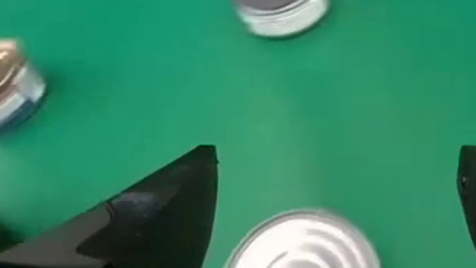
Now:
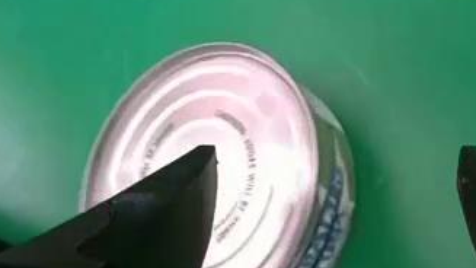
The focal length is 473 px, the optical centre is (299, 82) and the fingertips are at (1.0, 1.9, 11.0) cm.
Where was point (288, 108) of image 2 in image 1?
[363, 264]
